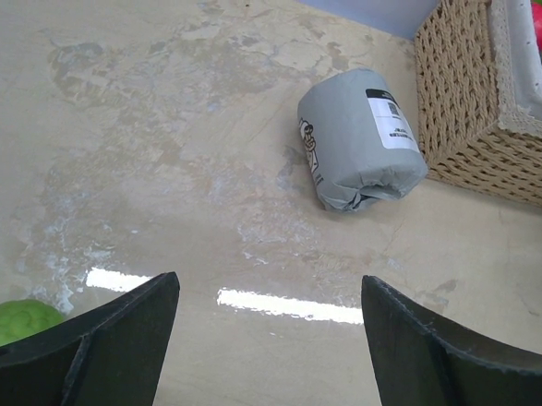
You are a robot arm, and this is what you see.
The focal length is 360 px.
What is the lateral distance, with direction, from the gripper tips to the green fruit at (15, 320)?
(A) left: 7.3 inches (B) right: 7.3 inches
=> A
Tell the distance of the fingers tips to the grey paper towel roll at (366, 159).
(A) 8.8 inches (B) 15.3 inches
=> A
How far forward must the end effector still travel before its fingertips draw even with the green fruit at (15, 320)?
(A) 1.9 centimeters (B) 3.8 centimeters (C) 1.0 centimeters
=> B
